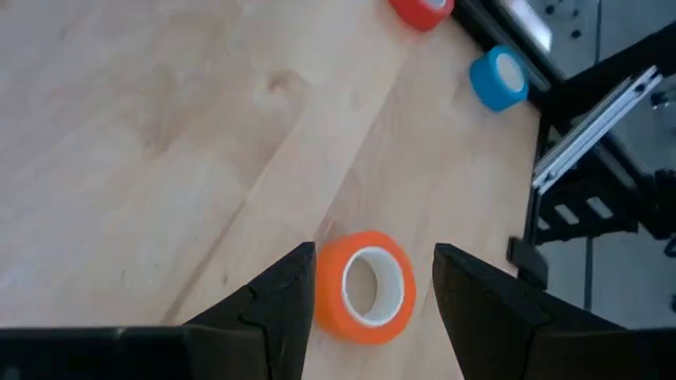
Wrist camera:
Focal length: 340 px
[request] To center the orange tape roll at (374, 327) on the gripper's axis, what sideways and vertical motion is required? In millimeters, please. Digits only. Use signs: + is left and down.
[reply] (-8, 75)
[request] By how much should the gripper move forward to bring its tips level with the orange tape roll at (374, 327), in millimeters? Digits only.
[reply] 51
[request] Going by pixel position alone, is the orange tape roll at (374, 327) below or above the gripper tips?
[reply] below
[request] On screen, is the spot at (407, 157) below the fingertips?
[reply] no
